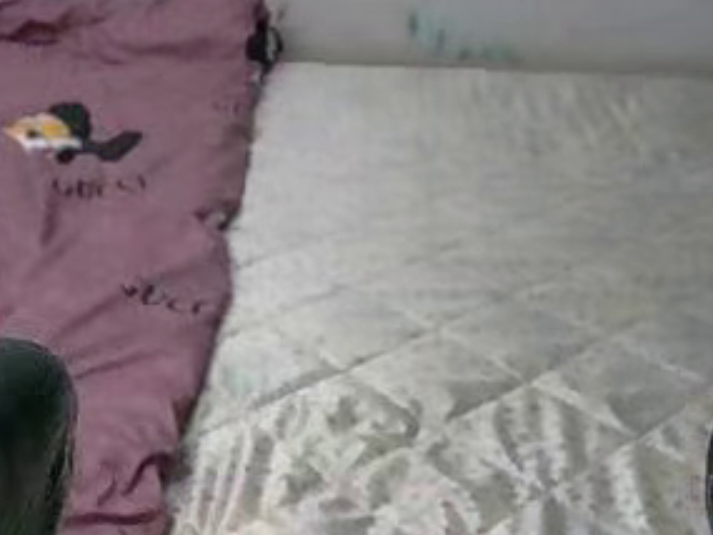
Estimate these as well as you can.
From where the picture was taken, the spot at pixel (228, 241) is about 96 cm away.
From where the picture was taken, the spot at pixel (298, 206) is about 103 cm away.
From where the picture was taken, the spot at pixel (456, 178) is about 111 cm away.
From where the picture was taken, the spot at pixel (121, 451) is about 64 cm away.
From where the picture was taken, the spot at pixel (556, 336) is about 83 cm away.
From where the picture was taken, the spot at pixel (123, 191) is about 102 cm away.
